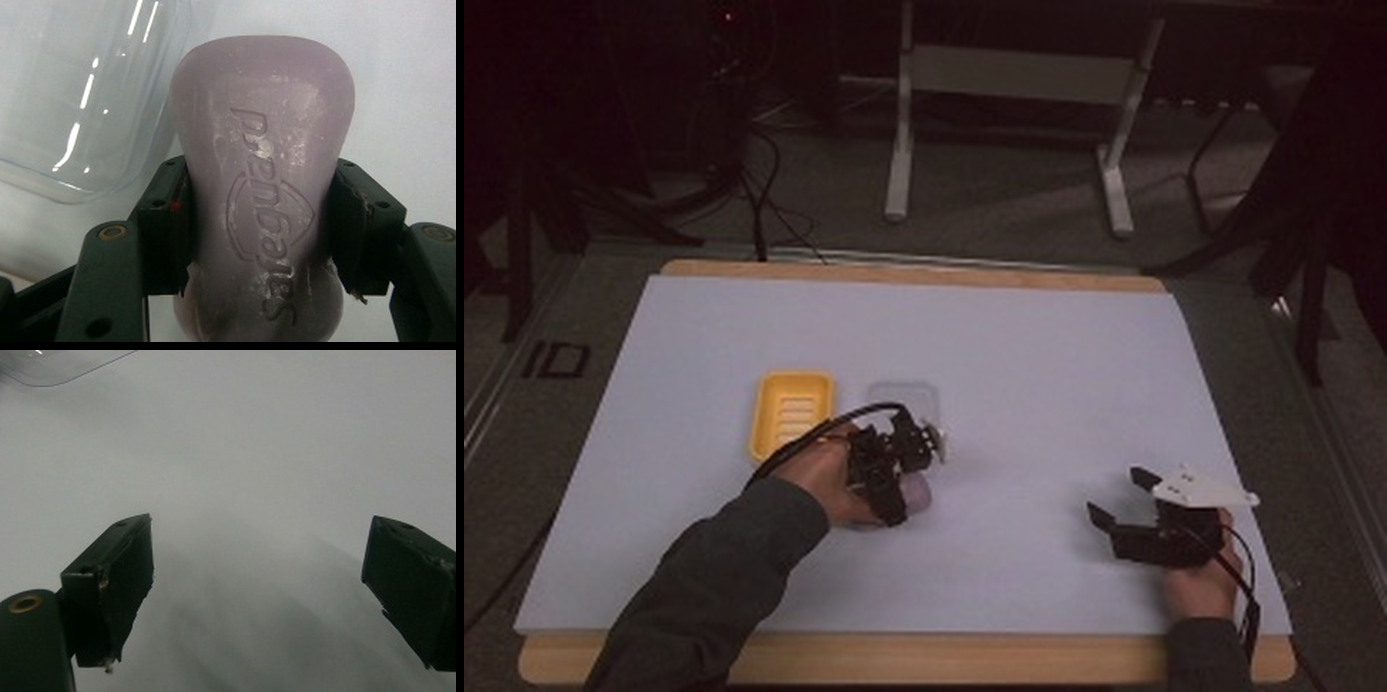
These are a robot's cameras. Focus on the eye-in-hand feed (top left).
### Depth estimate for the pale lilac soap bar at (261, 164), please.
roughly 7.7 cm

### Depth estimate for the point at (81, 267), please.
roughly 5.9 cm

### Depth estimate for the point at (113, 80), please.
roughly 12.0 cm

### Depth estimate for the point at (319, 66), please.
roughly 7.8 cm

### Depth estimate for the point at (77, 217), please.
roughly 13.1 cm

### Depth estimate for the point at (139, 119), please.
roughly 12.3 cm

